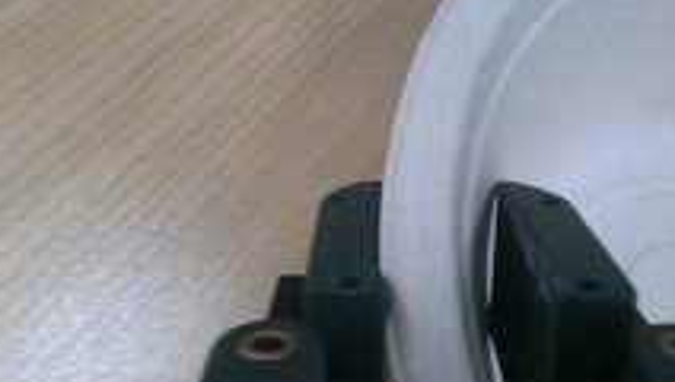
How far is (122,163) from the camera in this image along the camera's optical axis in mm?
123

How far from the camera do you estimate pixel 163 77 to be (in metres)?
0.13

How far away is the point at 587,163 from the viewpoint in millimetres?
124

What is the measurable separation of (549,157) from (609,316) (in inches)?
2.11

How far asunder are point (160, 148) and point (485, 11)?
0.06 meters

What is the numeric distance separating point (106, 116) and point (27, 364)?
0.145ft

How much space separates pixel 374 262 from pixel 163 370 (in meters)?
0.05

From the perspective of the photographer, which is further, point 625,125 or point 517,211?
point 625,125

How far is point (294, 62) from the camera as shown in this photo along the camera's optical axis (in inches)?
5.35

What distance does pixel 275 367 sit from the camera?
69 mm

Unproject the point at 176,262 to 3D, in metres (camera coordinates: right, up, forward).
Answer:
(-0.027, -0.012, 0.118)

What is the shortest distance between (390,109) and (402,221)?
0.05 m

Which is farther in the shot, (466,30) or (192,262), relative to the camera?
(192,262)

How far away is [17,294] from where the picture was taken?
0.370ft

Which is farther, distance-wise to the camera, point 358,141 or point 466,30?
point 358,141

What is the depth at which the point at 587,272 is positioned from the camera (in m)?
0.07

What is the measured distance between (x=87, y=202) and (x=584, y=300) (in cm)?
8.4

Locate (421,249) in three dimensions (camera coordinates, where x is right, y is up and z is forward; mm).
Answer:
(11, -7, 85)

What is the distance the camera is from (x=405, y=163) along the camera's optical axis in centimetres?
8.9

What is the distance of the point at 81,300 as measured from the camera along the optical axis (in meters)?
0.11

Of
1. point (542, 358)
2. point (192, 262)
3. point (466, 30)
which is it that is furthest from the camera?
point (192, 262)

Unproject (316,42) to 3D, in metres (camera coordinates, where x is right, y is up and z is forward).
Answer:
(-0.004, 0.029, 0.138)

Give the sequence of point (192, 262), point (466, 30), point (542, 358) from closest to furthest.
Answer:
point (542, 358) < point (466, 30) < point (192, 262)
